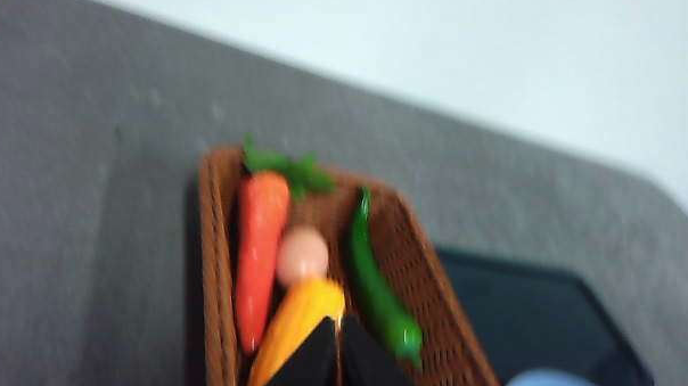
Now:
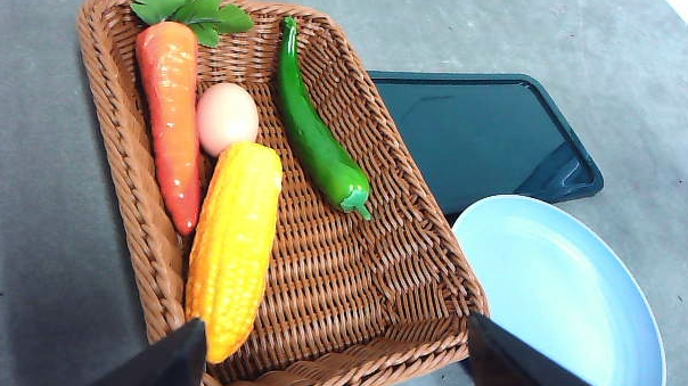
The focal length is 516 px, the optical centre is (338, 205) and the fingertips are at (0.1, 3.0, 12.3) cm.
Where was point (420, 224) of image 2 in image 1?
[471, 384]
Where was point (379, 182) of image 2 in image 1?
[433, 338]
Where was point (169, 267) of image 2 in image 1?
[234, 371]
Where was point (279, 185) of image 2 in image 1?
[340, 320]
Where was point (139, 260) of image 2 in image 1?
[212, 359]
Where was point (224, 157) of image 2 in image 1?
[296, 288]
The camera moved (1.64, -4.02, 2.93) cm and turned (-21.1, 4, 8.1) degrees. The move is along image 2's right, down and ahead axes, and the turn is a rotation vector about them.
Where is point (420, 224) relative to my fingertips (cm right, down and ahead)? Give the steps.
In image 1: (471, 384)
Lens distortion: small
Corrected for the turn = (471, 384) rotated by (21.1, -4, -8.1) degrees = (437, 170)
Disparity in y = 170 - 224 = -54 px
Pixels from centre = 170 - 205 = -35 px
Depth = (focal length * move down - pixels from centre * move ahead) / disparity = (516 * (-4.02) - (-35) * 2.93) / (-54) = (-2074.32 - (-102.55)) / (-54) = -1971.77 / (-54) = 36.5 cm
Right of the camera = (x - centre x) * depth / focal length = (420 - 338) * 36.5 / 516 = 5.8 cm
Down from the camera = (y - centre y) * depth / focal length = (224 - 205) * 36.5 / 516 = 1.3 cm
From the fingertips = (right, down, depth) - fingertips = (5.8, 1.3, 36.5) - (0.1, 3.0, 12.3) = (5.7, -1.7, 24.2) cm
Would closing now pinch that exact spot? no
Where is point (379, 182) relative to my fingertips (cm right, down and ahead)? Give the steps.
In image 1: (433, 338)
Lens distortion: small
Corrected for the turn = (433, 338) rotated by (21.1, -4, -8.1) degrees = (398, 133)
Disparity in y = 133 - 182 = -49 px
Pixels from centre = 133 - 205 = -72 px
Depth = (focal length * move down - pixels from centre * move ahead) / disparity = (516 * (-4.02) - (-72) * 2.93) / (-49) = (-2074.32 - (-210.96)) / (-49) = -1863.36 / (-49) = 38.0 cm
Right of the camera = (x - centre x) * depth / focal length = (379 - 338) * 38.0 / 516 = 3.0 cm
Down from the camera = (y - centre y) * depth / focal length = (182 - 205) * 38.0 / 516 = -1.7 cm
From the fingertips = (right, down, depth) - fingertips = (3.0, -1.7, 38.0) - (0.1, 3.0, 12.3) = (2.9, -4.7, 25.7) cm
Would closing now pinch that exact spot? no
